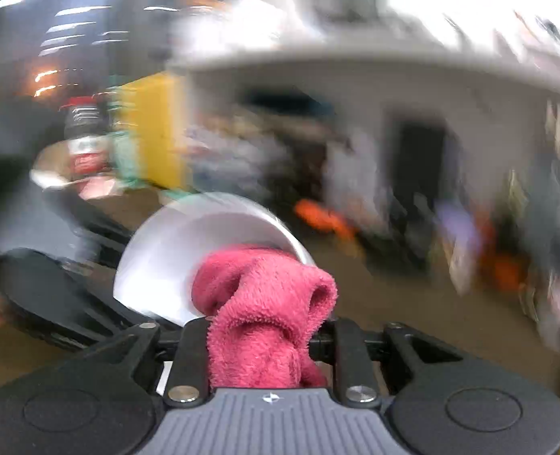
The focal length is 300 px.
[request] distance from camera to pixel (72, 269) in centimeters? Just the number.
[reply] 14.2
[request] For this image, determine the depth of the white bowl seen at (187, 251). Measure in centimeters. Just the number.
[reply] 18.6
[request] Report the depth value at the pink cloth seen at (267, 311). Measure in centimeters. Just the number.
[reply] 8.6
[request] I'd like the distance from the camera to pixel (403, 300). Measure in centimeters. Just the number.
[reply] 27.1
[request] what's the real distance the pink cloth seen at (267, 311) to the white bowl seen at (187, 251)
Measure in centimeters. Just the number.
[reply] 11.6
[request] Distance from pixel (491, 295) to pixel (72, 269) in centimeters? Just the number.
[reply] 38.1
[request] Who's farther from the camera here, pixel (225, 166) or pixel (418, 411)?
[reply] pixel (225, 166)
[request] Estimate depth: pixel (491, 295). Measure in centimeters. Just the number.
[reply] 26.6
